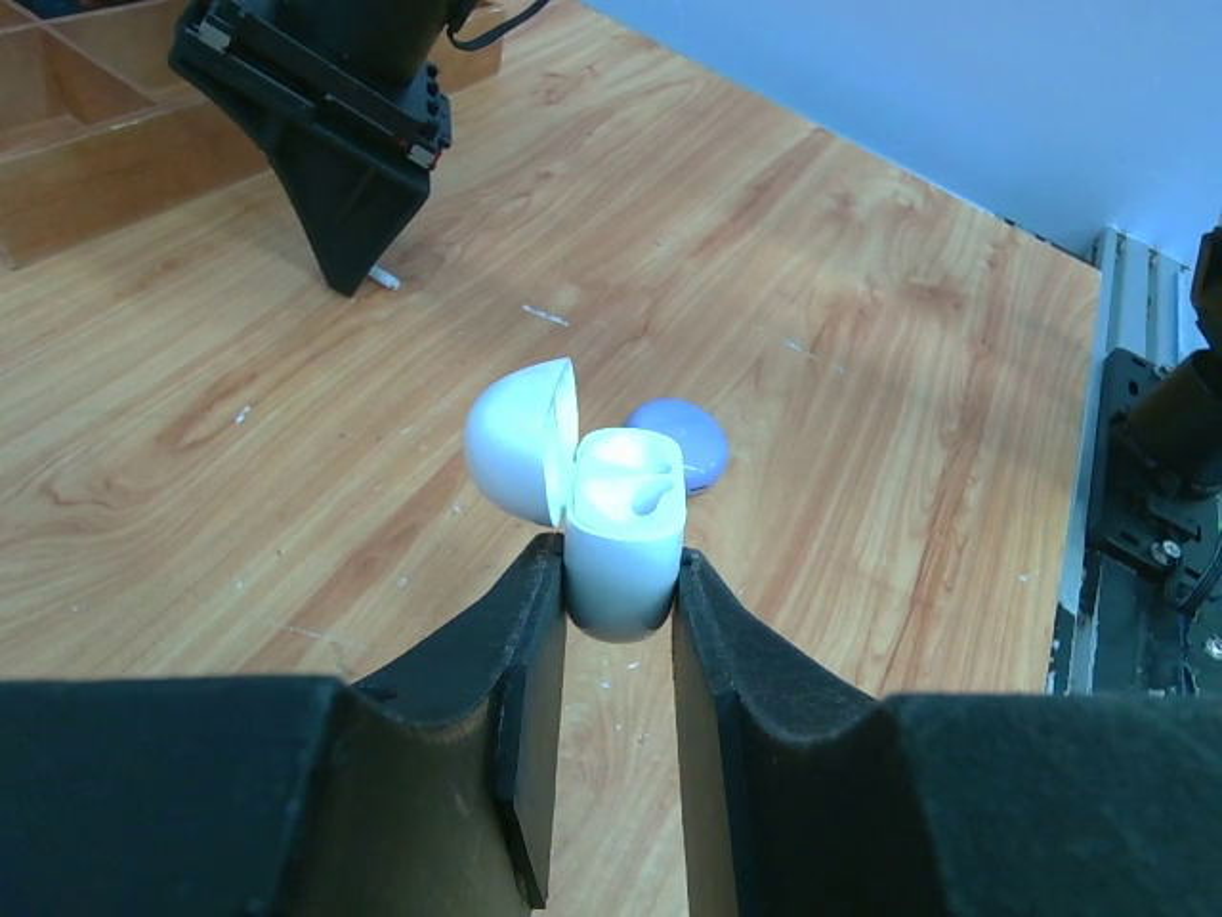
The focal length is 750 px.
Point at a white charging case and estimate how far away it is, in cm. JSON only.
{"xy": [613, 488], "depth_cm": 12.6}
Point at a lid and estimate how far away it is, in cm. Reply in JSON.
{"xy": [520, 438], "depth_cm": 11.8}
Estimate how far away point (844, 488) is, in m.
0.371
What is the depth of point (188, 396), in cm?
30.7
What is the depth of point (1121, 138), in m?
0.613
